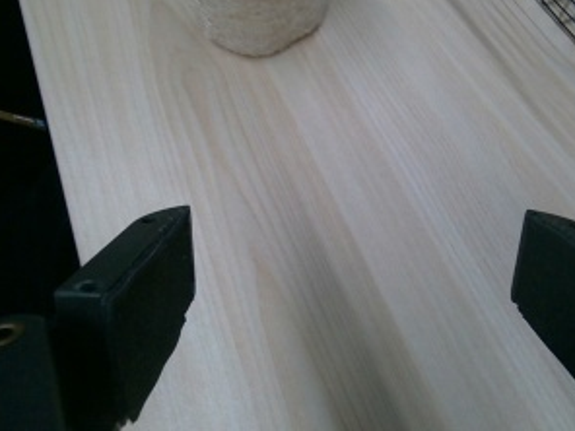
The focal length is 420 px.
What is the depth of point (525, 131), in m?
0.185
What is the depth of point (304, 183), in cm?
18.3
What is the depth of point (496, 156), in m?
0.182
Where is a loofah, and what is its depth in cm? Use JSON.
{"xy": [263, 0], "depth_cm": 18.2}
